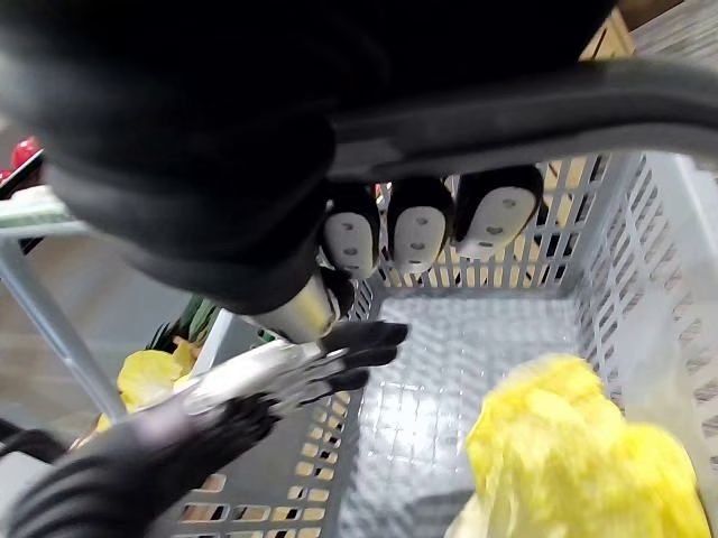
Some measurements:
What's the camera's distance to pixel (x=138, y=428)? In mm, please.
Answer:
162mm
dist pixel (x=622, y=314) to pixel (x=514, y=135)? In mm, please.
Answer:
245mm
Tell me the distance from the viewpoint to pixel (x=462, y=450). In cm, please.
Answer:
29.7cm
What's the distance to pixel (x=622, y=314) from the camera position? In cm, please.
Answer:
23.8cm
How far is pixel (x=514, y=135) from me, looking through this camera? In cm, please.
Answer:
6.1cm
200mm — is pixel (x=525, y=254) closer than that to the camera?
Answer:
No
